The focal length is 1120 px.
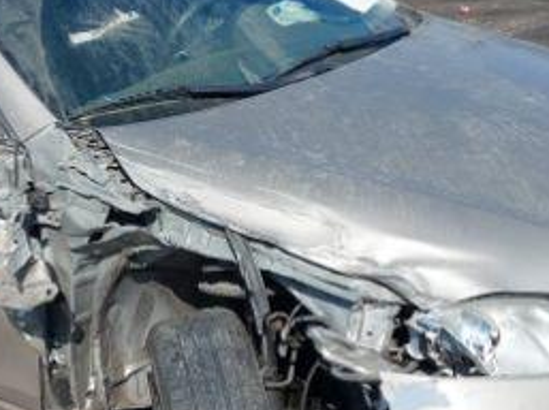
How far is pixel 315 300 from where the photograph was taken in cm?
261

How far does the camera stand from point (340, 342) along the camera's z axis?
2.53 m

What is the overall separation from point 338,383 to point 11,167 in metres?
1.02

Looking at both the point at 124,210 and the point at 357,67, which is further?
the point at 357,67

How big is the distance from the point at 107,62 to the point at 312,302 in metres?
1.08

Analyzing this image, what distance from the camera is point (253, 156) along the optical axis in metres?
2.82

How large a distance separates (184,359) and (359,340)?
0.50 m

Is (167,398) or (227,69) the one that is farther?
(227,69)

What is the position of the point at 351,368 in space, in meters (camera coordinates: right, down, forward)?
(0.17, 0.36, 2.47)

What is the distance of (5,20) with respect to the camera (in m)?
3.21

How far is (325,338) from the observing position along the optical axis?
8.36ft

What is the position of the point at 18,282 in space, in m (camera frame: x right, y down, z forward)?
(-0.65, 0.20, 2.82)

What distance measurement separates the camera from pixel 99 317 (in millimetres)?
2932

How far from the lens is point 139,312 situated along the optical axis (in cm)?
308

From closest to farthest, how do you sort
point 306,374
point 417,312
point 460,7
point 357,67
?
point 417,312 < point 306,374 < point 357,67 < point 460,7

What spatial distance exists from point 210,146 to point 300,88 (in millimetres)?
504

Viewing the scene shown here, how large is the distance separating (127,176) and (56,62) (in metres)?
0.55

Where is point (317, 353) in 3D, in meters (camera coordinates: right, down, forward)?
(0.10, 0.36, 2.74)

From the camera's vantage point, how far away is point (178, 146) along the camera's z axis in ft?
9.45

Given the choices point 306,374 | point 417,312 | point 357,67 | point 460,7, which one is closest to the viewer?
point 417,312

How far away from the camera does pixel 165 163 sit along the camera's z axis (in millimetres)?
2811

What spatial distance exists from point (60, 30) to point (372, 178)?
43.5 inches
